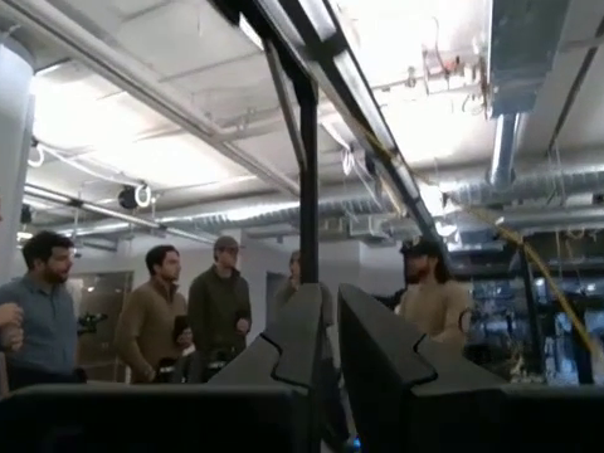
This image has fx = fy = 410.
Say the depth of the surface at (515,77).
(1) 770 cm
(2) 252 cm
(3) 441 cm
(2)
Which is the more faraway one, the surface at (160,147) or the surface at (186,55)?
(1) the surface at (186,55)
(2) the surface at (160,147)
(2)
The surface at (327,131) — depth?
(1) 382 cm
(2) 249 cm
(1)
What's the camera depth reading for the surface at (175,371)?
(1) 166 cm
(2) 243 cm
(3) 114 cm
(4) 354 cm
(2)
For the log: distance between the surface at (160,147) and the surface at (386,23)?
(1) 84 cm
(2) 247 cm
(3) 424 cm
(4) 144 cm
(2)
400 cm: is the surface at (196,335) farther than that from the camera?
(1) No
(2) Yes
(1)
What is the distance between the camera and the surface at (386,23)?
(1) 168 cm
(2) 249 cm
(2)
